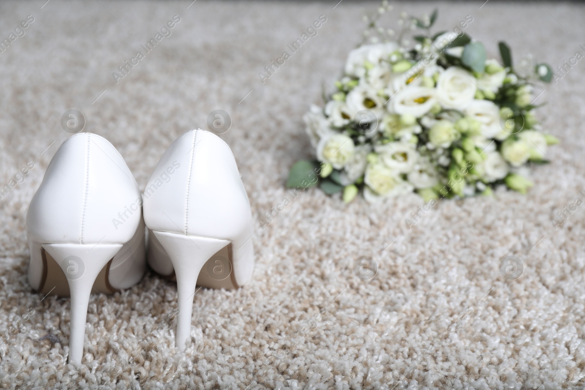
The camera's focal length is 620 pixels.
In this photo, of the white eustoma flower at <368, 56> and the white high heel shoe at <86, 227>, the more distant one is the white eustoma flower.
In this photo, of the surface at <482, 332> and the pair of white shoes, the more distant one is the surface at <482, 332>.
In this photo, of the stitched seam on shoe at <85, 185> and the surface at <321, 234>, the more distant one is the surface at <321, 234>.
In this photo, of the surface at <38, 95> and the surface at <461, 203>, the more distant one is the surface at <38, 95>.
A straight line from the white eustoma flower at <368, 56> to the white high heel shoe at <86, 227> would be 35.4 cm long.
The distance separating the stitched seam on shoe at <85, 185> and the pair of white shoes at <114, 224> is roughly 3.2 cm.
